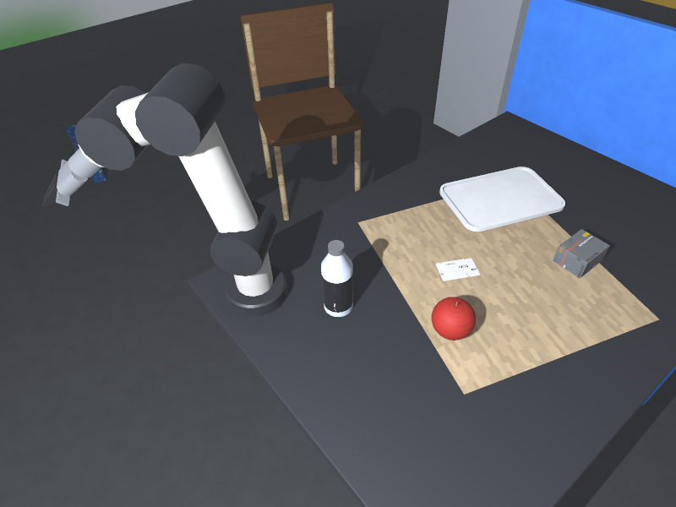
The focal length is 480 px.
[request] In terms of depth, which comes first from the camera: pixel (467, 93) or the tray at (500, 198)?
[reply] the tray at (500, 198)
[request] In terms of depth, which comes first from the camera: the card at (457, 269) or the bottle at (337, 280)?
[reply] the bottle
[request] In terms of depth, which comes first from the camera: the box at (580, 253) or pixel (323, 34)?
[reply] the box at (580, 253)
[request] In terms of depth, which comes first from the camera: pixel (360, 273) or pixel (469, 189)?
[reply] pixel (360, 273)
